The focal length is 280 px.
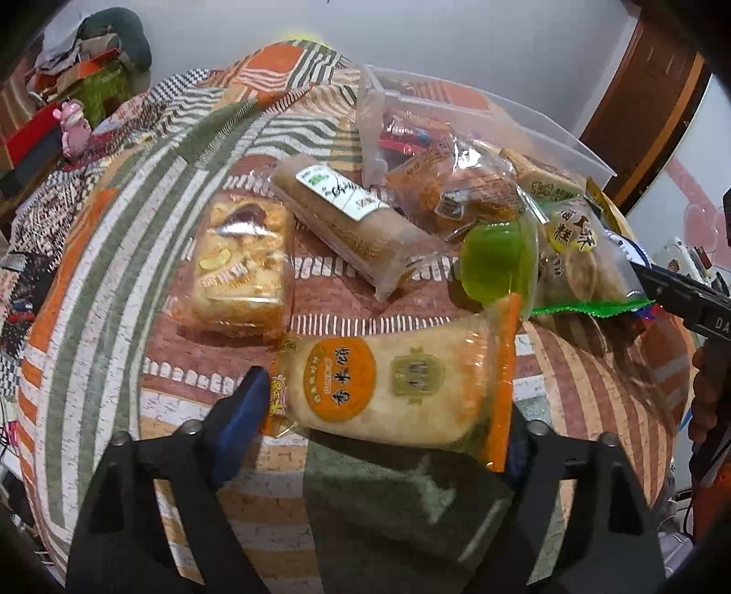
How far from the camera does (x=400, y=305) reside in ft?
0.47

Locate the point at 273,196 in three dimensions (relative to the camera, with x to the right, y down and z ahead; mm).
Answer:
(-67, -72, 188)

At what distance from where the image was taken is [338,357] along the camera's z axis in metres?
0.10

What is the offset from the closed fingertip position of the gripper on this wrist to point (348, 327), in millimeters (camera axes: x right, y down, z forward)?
(-8, -19, 6)

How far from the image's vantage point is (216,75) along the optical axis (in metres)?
0.43

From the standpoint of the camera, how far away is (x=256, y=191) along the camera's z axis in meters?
0.18

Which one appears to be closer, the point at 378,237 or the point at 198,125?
the point at 378,237

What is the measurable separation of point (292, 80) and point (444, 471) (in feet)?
2.19

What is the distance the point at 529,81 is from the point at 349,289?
82.43 inches

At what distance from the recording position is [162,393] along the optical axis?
9.7cm

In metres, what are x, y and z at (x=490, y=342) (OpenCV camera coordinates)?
(0.035, 0.013, 0.074)

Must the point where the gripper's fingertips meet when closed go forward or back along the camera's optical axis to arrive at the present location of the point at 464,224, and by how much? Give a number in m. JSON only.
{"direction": "forward", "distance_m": 0.026}

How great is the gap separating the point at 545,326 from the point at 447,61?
5.726 feet

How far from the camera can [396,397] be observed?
0.08 meters

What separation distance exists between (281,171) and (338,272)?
80mm

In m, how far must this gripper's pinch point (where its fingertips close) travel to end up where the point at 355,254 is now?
0.06

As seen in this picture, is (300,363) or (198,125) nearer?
(300,363)

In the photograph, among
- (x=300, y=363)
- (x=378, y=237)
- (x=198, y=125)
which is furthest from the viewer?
(x=198, y=125)

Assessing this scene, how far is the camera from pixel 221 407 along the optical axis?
0.260ft

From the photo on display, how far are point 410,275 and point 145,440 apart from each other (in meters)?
0.13

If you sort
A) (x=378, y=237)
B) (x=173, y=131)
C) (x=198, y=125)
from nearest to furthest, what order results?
(x=378, y=237)
(x=198, y=125)
(x=173, y=131)

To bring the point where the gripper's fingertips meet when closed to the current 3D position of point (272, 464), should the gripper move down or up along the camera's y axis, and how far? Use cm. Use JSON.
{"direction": "down", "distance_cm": 3.4}

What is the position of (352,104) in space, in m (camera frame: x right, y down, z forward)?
(-0.024, -0.330, 0.406)

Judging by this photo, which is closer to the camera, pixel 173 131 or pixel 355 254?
pixel 355 254

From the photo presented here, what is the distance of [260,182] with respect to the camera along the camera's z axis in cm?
18.9

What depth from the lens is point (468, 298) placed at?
0.482ft

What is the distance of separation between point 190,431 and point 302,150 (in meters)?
0.24
